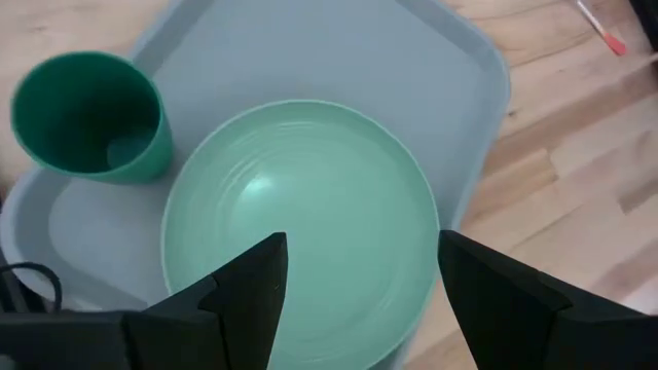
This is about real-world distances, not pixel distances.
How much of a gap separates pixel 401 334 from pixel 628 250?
369 mm

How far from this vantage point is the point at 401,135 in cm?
37.7

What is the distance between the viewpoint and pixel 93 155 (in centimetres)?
27.2

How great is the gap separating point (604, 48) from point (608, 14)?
63 mm

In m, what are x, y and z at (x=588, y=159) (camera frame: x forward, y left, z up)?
(0.454, -0.353, 0.040)

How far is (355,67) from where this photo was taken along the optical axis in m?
0.374

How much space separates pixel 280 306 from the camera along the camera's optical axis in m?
0.095

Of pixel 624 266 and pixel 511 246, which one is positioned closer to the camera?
pixel 511 246

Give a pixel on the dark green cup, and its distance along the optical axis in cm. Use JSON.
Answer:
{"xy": [87, 113], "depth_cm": 24.9}

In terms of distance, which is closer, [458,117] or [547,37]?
[458,117]

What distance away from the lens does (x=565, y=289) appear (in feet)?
0.218

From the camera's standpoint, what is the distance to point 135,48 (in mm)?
292

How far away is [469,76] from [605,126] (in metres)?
0.233

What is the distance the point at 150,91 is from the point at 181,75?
10.8cm

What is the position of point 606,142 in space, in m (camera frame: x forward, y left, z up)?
(0.469, -0.390, 0.066)

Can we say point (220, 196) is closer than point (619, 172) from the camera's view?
Yes

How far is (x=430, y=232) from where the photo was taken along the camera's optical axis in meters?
0.338

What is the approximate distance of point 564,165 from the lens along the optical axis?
440mm
